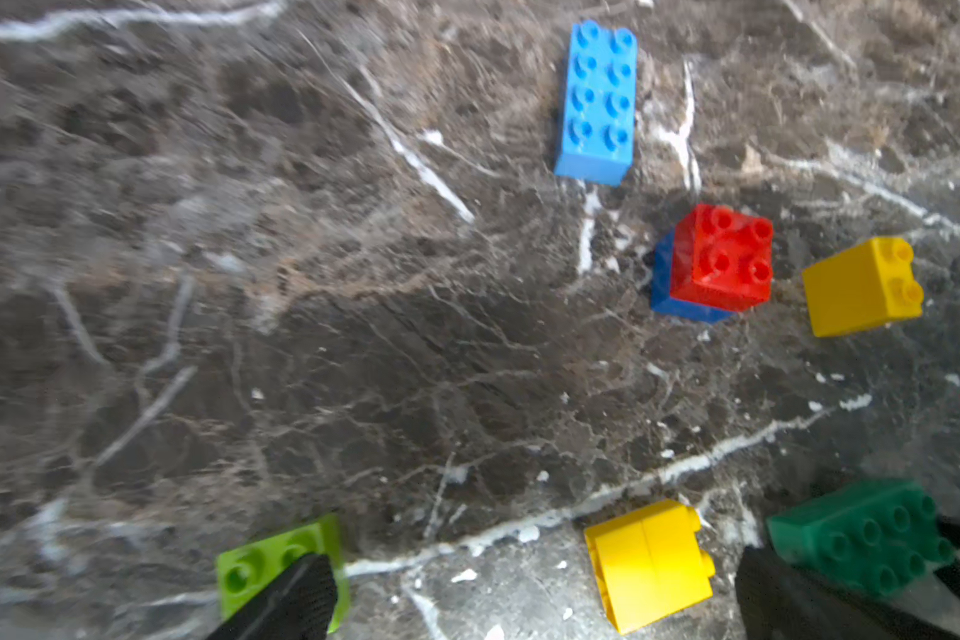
To give the yellow brick at 864,291 more sideways clearance from the long blue brick at 599,78, which way should the yellow brick at 864,291 be slid in the image, left or right?
right
A laser rangefinder at the camera fires one pulse that strikes both the lime brick at 247,566 and the long blue brick at 599,78. Does the reflection off the lime brick at 247,566 come back later?
no
To focus on the long blue brick at 599,78 instead of the lime brick at 247,566, should a photographer set the lens farther or nearer?
farther
